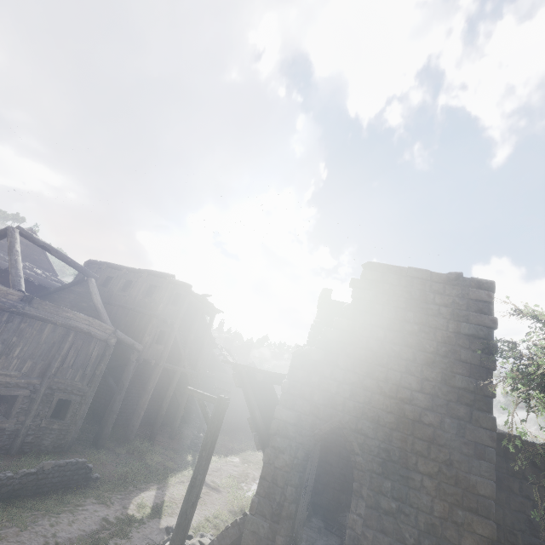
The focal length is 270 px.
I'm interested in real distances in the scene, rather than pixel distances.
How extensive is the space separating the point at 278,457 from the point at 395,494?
3.32 m

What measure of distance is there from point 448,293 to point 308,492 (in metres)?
8.04

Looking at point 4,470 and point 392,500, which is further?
point 4,470

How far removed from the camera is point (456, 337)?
871 centimetres

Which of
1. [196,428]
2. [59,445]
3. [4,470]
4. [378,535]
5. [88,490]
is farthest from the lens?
[196,428]

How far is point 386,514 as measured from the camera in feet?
24.0

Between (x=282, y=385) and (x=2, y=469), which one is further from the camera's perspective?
(x=2, y=469)

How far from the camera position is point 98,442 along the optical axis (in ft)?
48.8

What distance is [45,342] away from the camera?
11945mm

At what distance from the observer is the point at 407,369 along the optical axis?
8633mm

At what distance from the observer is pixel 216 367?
3145 centimetres

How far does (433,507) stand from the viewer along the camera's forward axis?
23.6 ft

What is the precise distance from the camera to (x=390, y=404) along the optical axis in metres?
8.33

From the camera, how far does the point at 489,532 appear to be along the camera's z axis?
677cm

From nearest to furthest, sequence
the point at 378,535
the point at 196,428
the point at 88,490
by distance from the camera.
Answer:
1. the point at 378,535
2. the point at 88,490
3. the point at 196,428

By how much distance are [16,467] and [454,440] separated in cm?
1490

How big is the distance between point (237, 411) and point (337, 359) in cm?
2672

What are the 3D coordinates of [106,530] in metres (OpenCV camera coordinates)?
(-5.15, 8.00, 8.43)

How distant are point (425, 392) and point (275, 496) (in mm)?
5413

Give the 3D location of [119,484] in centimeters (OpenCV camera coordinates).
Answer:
(-654, 905, 1166)

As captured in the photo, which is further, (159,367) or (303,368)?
(159,367)

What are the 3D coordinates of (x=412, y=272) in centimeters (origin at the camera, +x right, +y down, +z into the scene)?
(505, 2, 982)

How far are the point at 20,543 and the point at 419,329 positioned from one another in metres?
12.4
